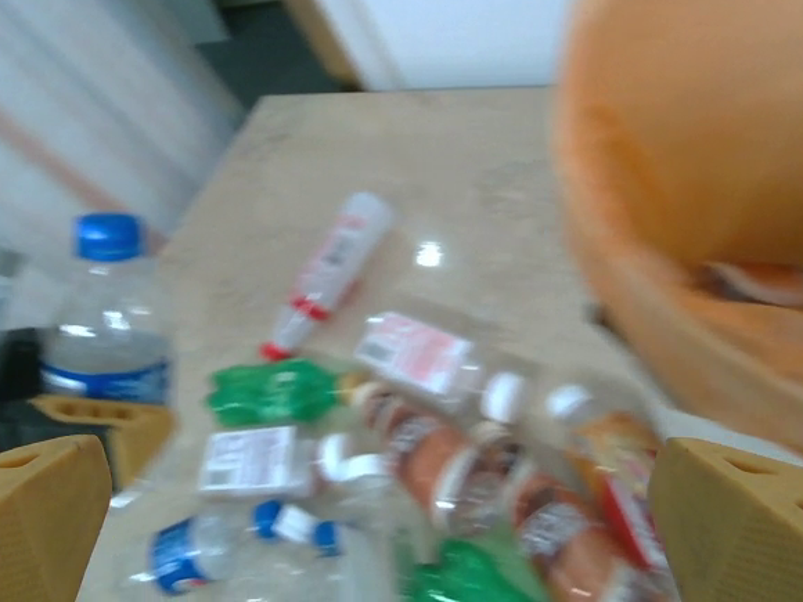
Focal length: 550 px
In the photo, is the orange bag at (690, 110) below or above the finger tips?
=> above
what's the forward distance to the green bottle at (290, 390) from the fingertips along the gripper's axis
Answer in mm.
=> 336 millimeters
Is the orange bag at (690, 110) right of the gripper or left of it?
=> right
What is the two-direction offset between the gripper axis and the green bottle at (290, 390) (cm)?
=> left 8.5 centimeters, then down 26.3 centimeters
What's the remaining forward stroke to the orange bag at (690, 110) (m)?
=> 0.239 meters
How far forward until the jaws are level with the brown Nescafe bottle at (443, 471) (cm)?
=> 19.9 centimeters
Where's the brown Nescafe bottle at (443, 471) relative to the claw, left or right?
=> right
